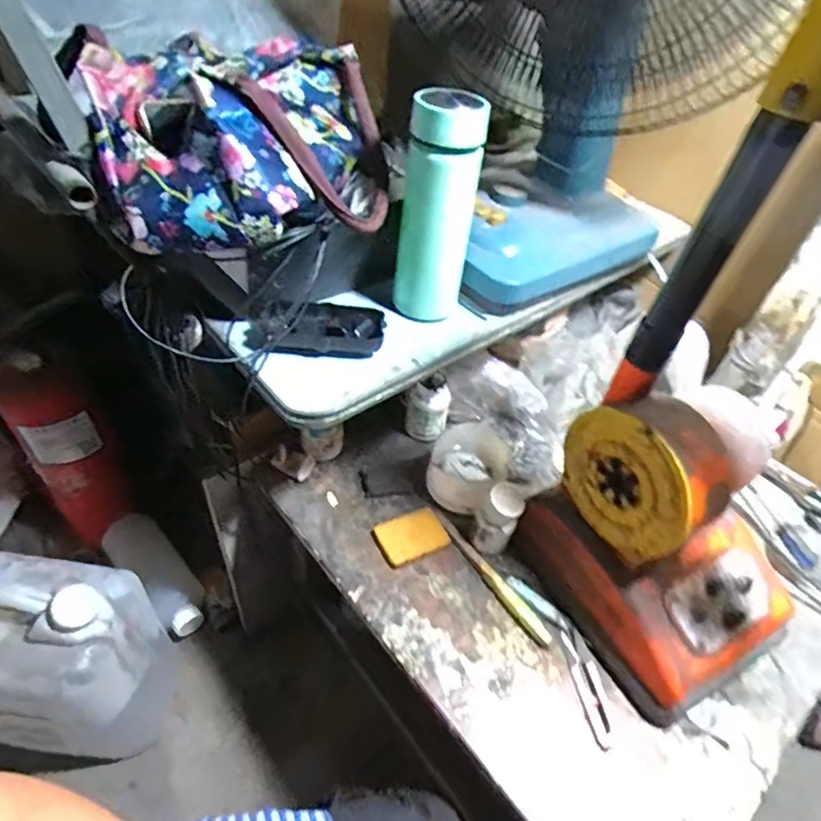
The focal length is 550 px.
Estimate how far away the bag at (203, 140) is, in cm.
45.5
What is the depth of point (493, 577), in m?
0.572
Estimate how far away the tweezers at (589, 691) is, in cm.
51.0
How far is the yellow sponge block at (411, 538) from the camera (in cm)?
59.5
